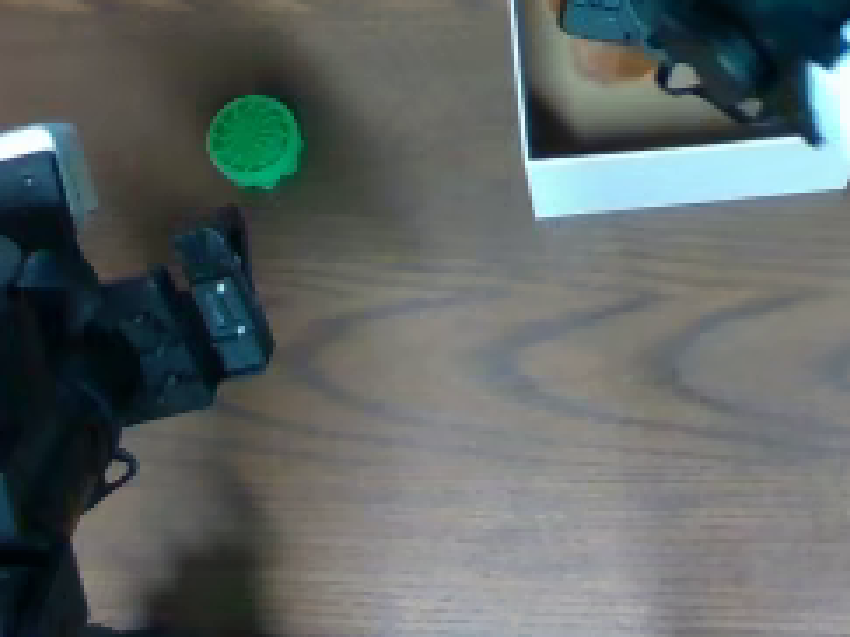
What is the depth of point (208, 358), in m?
0.64
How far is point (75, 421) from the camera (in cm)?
57.6
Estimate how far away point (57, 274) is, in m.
0.64
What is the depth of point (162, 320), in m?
0.62
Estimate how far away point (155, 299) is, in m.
0.62
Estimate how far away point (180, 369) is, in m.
0.63
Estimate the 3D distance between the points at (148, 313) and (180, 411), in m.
0.05
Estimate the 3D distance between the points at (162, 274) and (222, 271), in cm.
3.0
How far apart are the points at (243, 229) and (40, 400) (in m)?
0.18
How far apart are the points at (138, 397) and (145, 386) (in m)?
0.006
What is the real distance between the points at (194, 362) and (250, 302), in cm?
3.2
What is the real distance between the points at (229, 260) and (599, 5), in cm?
19.8
